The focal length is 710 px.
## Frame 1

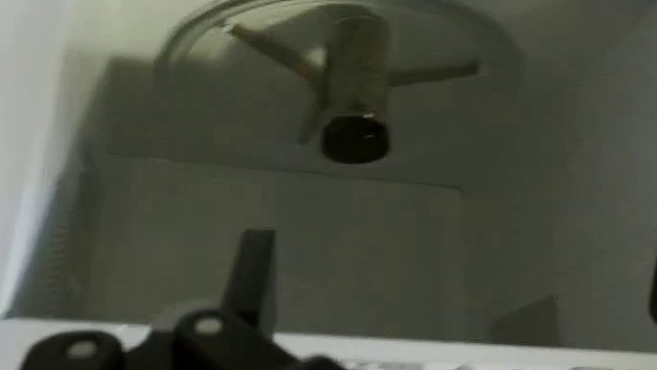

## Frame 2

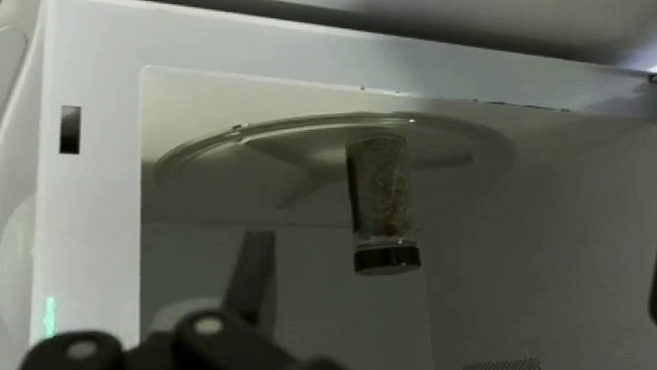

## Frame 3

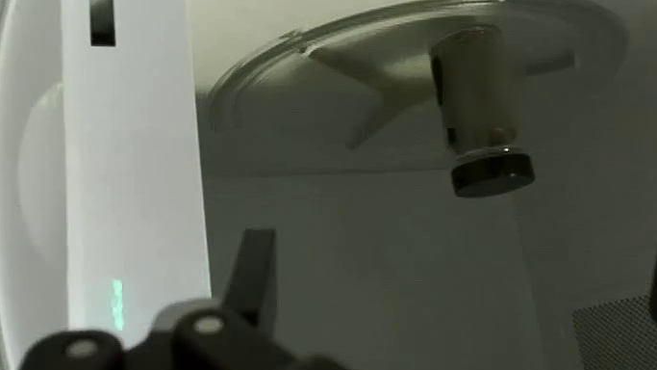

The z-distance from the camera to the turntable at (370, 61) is 42.3 cm.
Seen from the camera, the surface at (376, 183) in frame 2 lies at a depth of 47.6 cm.
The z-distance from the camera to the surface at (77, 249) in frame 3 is 22.4 cm.
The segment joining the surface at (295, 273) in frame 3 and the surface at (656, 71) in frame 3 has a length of 33.1 cm.
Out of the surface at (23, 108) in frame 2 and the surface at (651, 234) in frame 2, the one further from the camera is the surface at (651, 234) in frame 2.
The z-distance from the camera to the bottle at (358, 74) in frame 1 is 45.7 cm.
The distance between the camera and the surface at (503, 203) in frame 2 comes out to 63.6 cm.
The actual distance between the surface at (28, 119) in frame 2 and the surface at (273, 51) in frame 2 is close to 14.0 cm.
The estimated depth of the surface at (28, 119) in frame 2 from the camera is 29.4 cm.
